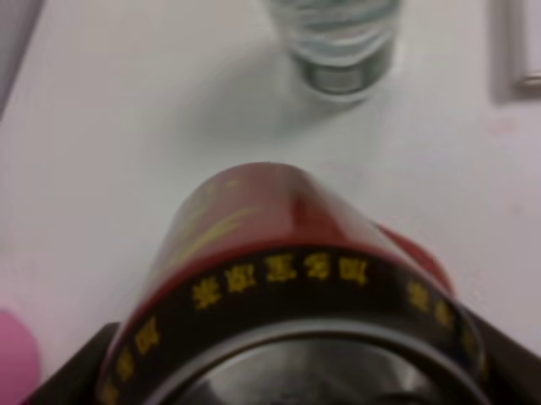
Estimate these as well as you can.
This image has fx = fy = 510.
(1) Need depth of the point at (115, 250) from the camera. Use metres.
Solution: 0.336 metres
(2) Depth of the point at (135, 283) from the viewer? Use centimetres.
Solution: 33.1 centimetres
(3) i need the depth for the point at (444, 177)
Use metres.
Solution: 0.299 metres
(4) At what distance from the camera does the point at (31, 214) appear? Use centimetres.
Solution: 35.1 centimetres
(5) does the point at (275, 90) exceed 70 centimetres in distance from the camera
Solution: No
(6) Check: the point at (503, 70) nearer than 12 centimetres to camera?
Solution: No
